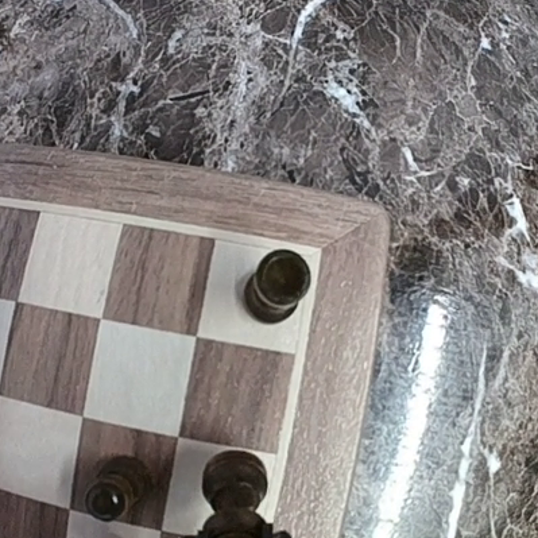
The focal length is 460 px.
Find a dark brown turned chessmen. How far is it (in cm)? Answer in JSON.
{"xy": [281, 281], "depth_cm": 11.0}
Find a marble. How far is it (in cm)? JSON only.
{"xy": [475, 108], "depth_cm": 17.7}
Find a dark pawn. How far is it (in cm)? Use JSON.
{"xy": [124, 480], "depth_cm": 11.5}
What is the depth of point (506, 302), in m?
0.17
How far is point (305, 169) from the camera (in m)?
0.17
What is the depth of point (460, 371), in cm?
16.1
